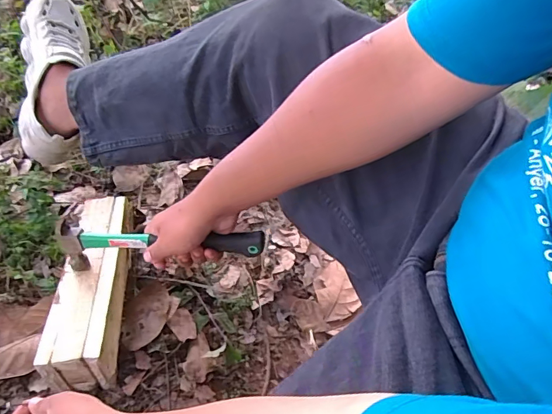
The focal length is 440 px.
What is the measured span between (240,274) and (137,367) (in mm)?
208

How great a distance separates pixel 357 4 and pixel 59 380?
4.537 feet

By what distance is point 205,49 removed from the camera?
0.50 meters

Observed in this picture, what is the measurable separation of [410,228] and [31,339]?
0.49 m

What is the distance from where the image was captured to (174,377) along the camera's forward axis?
0.57 metres

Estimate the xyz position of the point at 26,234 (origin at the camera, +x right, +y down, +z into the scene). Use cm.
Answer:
(-40.2, 4.5, 67.3)

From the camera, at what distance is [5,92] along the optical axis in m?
0.93

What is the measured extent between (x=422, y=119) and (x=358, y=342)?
183 mm

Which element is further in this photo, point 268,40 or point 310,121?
point 268,40

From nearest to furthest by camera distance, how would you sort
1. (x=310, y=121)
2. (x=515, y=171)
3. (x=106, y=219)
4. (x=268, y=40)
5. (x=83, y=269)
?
(x=515, y=171), (x=310, y=121), (x=268, y=40), (x=83, y=269), (x=106, y=219)

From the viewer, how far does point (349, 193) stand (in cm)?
47.3

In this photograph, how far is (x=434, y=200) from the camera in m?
0.43

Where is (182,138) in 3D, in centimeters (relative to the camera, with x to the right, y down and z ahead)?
(-12.6, -9.2, 58.3)

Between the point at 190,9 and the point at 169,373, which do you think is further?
the point at 190,9

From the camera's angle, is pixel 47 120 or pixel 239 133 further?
pixel 47 120

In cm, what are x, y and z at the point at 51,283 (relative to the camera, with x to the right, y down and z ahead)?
(-33.4, 11.4, 62.4)

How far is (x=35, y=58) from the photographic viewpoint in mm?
673

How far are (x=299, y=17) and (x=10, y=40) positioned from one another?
956mm

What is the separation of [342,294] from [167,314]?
0.869 feet

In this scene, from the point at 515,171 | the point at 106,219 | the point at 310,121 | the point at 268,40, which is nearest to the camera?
the point at 515,171

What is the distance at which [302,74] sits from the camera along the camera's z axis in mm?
465

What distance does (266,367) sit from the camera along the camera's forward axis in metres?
0.61

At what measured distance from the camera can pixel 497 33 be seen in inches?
11.04
